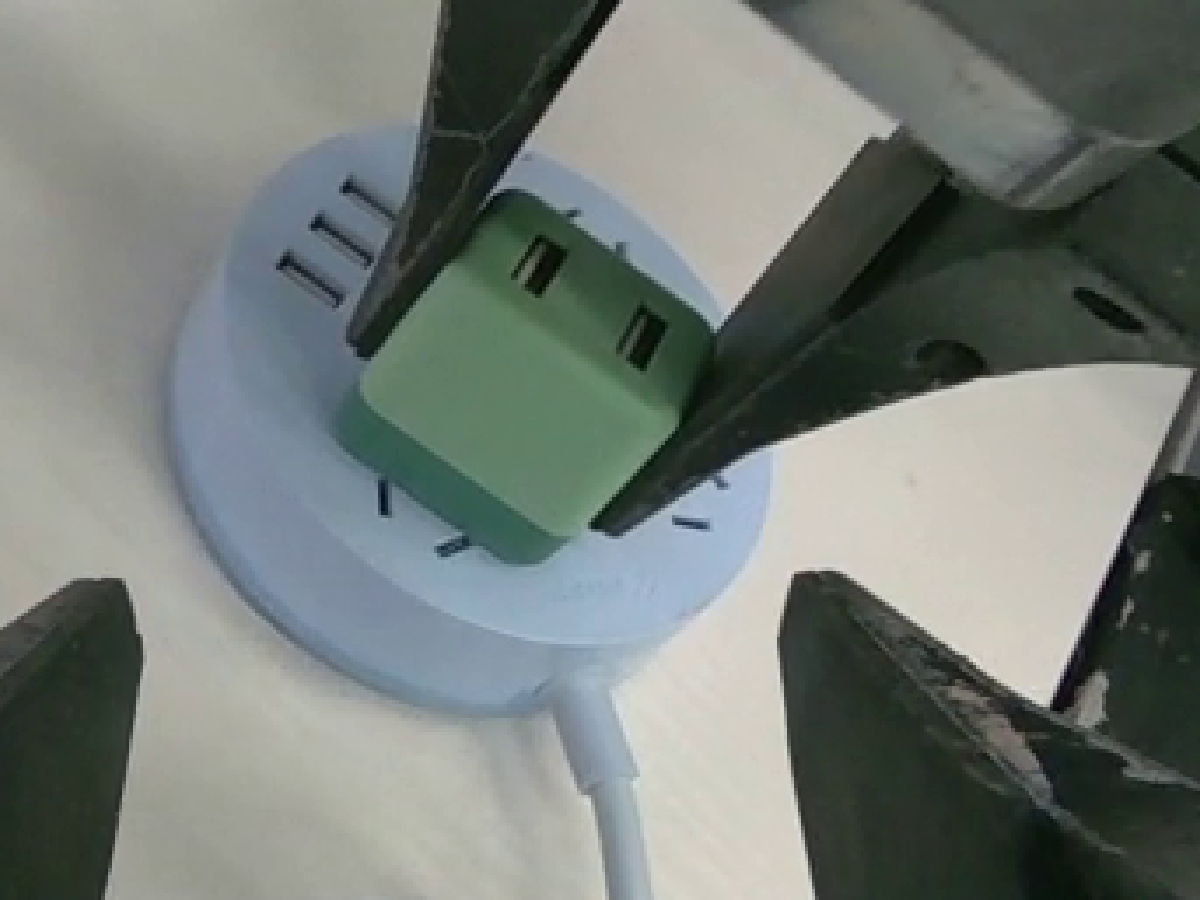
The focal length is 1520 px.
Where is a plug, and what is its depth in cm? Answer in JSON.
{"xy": [533, 379], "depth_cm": 21.1}
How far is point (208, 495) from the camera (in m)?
0.248
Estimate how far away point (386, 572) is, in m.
0.235
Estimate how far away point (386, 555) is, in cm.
23.6
